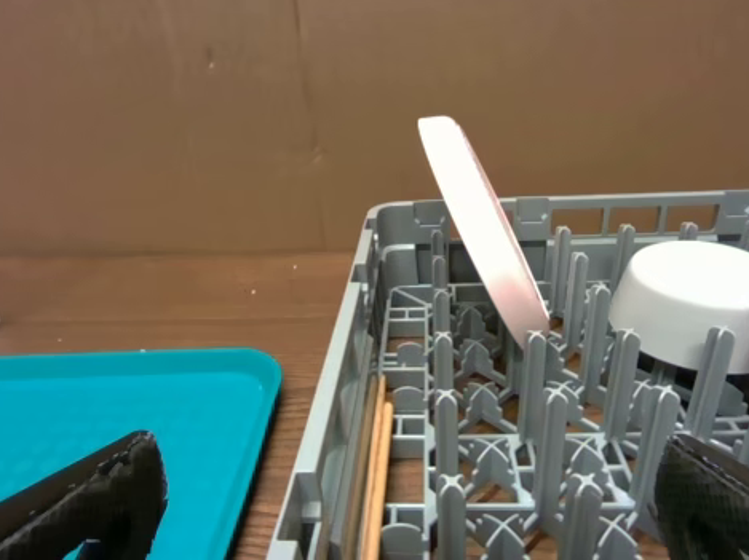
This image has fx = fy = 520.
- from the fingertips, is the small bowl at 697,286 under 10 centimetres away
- No
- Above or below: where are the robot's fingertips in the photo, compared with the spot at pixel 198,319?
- The robot's fingertips appear below the spot at pixel 198,319 in the photo.
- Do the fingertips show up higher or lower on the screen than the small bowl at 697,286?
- The fingertips are lower in the 2D image.
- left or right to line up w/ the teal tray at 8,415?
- Going by the photo, left.
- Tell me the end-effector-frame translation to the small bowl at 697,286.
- Move the gripper 0.187 metres right, 0.077 metres down and 0.231 metres forward.
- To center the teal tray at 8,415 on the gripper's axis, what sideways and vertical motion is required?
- To line the gripper up with the teal tray at 8,415 in its own frame, it should move 0.304 metres left and 0.190 metres down.
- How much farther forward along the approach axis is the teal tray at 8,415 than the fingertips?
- 0.234 metres forward.
